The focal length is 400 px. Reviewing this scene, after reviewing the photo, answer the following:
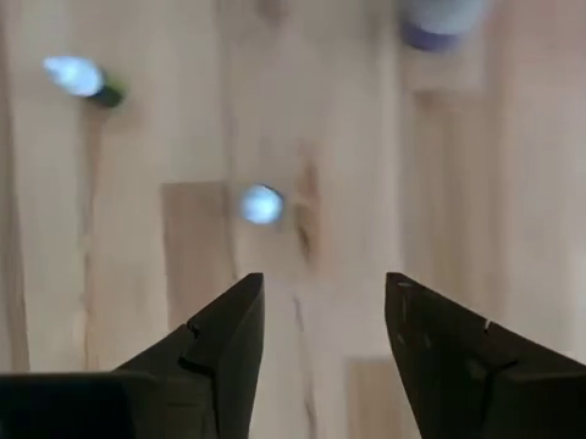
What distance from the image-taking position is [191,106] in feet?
0.727

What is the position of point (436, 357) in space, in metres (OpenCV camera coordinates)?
(0.027, 0.026, 0.075)

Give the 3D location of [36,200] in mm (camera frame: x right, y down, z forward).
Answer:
(-152, -11, 230)

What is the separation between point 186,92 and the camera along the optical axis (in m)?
0.222

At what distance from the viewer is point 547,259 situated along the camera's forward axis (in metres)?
0.210

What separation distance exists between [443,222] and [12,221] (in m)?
0.248

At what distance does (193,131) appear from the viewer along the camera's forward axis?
22.2 centimetres

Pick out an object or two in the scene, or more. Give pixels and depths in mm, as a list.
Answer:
- white cap (259, 204): 181 mm

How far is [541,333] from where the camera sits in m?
0.211

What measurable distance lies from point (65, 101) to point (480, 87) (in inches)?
9.14

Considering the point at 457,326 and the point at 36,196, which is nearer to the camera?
the point at 457,326

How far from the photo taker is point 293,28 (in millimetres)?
216

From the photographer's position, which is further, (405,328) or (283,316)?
(283,316)

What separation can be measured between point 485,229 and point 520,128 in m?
0.057

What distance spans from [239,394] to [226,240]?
15.1 centimetres

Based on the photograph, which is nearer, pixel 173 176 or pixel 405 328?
pixel 405 328

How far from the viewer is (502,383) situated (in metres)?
0.057

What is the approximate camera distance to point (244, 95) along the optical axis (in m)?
0.219
